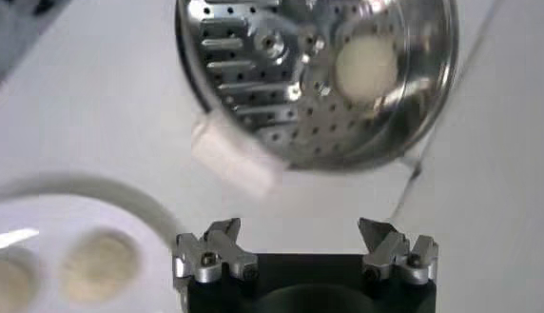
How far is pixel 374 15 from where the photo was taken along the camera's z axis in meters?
0.378

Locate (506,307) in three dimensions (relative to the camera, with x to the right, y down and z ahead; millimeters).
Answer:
(346, 223, 444)

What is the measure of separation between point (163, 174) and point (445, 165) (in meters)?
0.458

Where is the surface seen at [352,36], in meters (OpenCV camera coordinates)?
(0.097, -0.145, 0.368)

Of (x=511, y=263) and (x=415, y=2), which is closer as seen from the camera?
(x=415, y=2)

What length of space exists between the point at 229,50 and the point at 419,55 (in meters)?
0.224

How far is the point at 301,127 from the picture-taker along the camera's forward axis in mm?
358

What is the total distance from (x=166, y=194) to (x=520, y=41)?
627 mm

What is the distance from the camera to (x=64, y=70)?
0.416 m

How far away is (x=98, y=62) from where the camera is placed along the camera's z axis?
16.81 inches

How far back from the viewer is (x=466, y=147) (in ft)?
1.636

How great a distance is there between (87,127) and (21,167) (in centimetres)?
8.7

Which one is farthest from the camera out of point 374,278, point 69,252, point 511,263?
point 511,263

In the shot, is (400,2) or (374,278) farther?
(400,2)

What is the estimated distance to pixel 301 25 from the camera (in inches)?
13.97

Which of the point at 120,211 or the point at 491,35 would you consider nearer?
the point at 120,211

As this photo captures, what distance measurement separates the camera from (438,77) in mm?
328

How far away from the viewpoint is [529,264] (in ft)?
1.483

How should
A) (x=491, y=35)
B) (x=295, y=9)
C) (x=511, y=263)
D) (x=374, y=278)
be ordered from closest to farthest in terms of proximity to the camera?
1. (x=374, y=278)
2. (x=295, y=9)
3. (x=511, y=263)
4. (x=491, y=35)

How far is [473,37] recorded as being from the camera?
2.029ft

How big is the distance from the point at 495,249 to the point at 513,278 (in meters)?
0.049

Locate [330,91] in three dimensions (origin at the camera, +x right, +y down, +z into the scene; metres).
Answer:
(0.070, -0.077, 0.367)
